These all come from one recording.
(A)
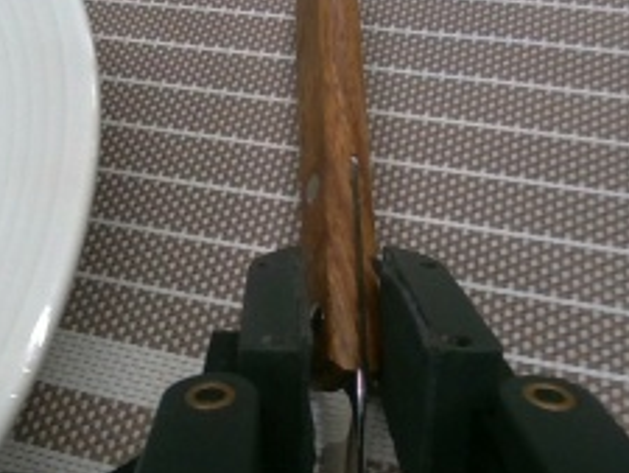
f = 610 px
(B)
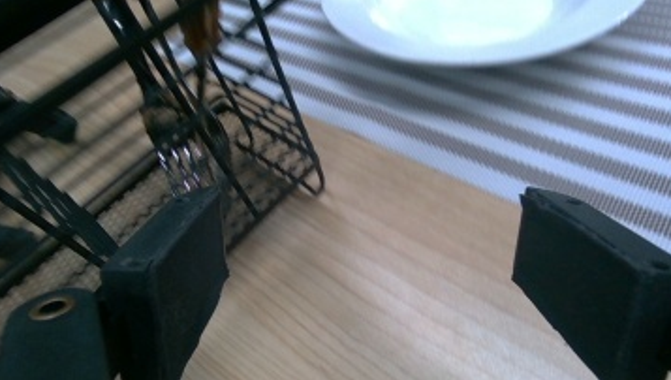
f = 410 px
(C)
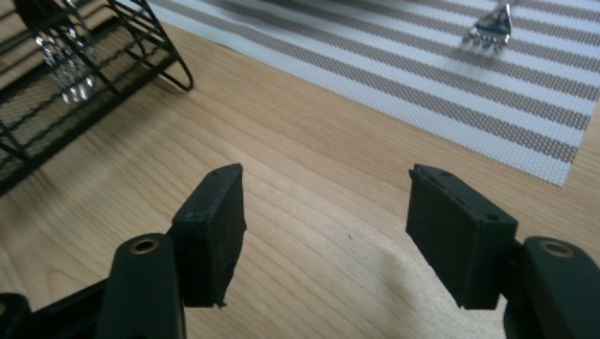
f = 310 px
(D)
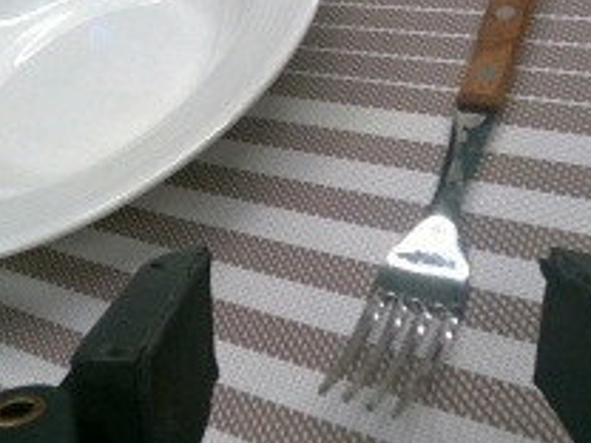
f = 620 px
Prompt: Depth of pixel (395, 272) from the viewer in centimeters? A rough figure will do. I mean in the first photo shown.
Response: 9 cm.

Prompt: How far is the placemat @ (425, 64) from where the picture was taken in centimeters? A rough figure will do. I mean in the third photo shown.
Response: 19 cm.

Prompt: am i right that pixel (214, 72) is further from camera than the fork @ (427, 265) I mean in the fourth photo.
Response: Yes.

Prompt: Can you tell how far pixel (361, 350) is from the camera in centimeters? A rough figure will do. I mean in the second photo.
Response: 18 cm.

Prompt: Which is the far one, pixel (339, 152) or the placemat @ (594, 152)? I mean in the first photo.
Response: The placemat @ (594, 152).

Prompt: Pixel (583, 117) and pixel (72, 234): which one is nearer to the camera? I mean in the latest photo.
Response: Pixel (583, 117).

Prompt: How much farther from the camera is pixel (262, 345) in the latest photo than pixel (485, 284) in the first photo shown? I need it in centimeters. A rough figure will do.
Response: 5 cm.

